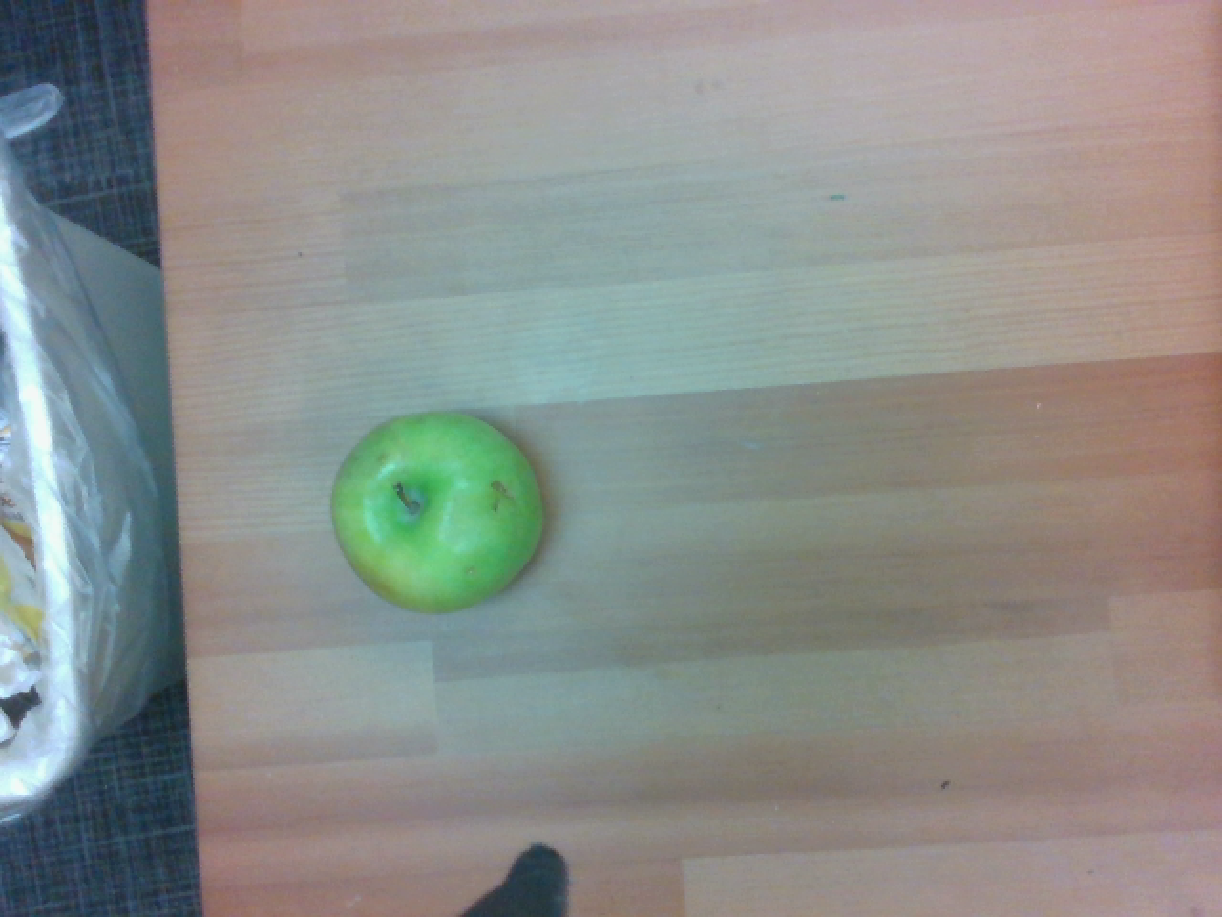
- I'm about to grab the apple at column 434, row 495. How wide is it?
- 72 millimeters
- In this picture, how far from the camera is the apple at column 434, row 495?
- 404 millimeters
